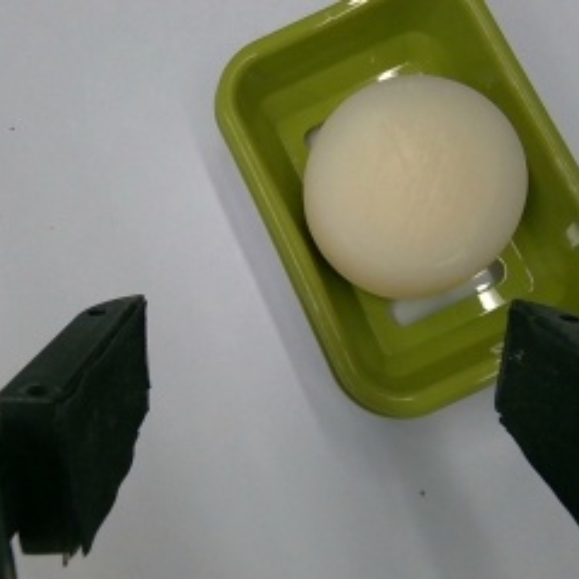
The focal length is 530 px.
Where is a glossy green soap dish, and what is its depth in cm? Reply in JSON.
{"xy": [558, 259], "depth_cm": 17.0}
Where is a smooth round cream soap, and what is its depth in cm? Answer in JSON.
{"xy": [413, 186], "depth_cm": 14.8}
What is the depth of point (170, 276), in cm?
19.8
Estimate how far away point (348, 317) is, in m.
0.170
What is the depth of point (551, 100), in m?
0.192
